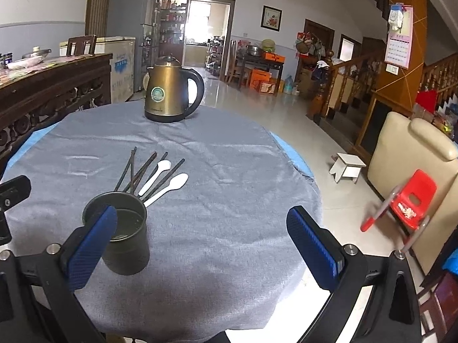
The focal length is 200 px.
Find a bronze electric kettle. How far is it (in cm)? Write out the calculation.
Location: (170, 94)
Opposite edges: (145, 87), (203, 92)
Span in the image = √((203 - 145)² + (92 - 87)²) = 58 px
True span ≈ 20.4 cm
Distance from the camera = focal length × true span / span in the image = 200 × 20.4 / 58 = 70.3 cm
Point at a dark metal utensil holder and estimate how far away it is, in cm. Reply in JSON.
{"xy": [123, 241], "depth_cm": 19.2}
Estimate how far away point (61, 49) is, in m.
1.48
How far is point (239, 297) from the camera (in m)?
0.22
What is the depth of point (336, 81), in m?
2.56
